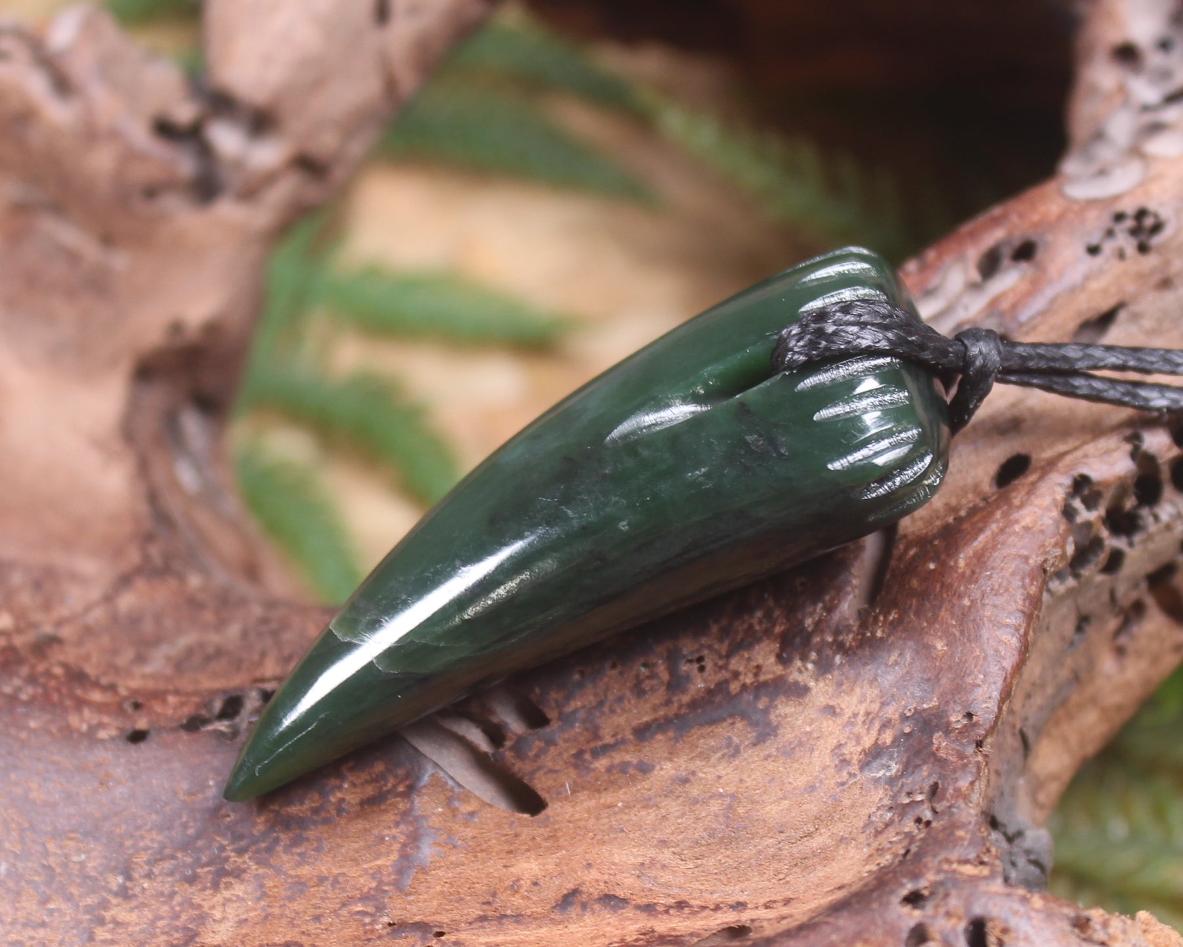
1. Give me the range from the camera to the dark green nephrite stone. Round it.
About 9 centimeters.
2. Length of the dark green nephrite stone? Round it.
About 5 centimeters.
